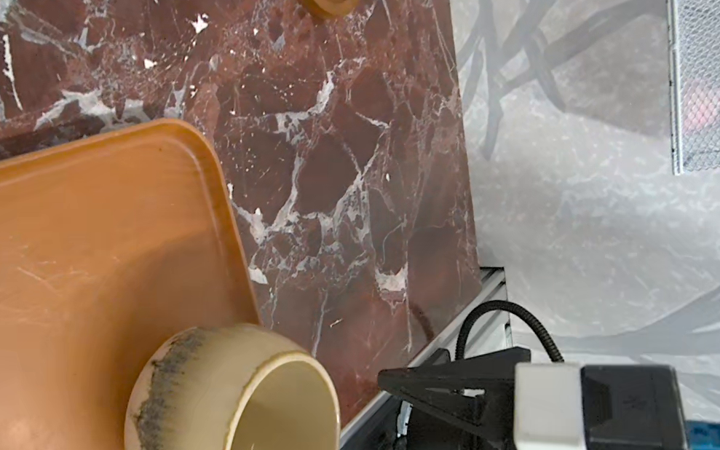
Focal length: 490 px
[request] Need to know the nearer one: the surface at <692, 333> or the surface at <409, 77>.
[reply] The surface at <409, 77>.
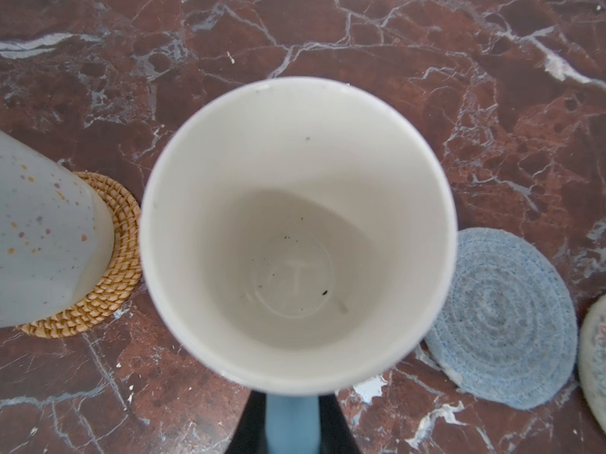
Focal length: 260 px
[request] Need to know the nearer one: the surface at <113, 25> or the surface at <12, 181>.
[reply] The surface at <12, 181>.
